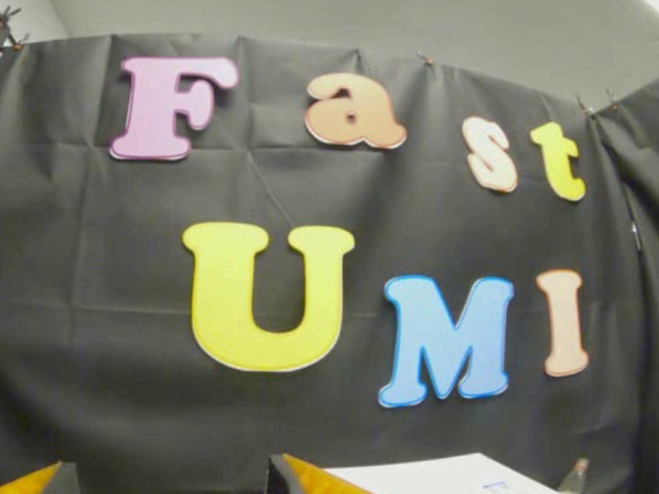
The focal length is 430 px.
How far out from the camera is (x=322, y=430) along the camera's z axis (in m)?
0.811

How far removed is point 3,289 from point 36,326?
0.120 metres

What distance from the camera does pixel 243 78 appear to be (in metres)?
1.028

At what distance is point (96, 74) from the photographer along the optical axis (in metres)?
0.902

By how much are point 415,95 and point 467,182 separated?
314 mm

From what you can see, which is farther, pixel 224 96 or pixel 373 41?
pixel 373 41

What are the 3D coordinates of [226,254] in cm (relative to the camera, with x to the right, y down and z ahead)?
(-21.4, 1.8, 85.6)

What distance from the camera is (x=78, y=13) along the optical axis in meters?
1.979

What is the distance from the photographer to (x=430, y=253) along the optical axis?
1.013 meters

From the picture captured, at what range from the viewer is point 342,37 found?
94.00 inches

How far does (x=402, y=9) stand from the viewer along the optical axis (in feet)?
7.040

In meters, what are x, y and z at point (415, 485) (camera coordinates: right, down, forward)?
(0.186, 0.433, 0.602)

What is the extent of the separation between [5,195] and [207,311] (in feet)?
1.759

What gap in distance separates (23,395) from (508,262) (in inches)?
47.68

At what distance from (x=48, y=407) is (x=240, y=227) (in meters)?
0.592

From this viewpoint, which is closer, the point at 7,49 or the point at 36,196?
the point at 36,196

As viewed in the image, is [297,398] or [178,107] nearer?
[297,398]

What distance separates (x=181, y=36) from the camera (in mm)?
1025

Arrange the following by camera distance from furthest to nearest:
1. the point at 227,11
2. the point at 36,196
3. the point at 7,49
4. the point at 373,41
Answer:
the point at 373,41
the point at 227,11
the point at 7,49
the point at 36,196

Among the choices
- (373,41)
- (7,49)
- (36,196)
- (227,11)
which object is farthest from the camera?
(373,41)

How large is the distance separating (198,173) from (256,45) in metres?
0.508

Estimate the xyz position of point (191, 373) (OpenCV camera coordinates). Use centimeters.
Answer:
(-25.4, 27.8, 74.5)

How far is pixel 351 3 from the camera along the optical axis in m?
2.120
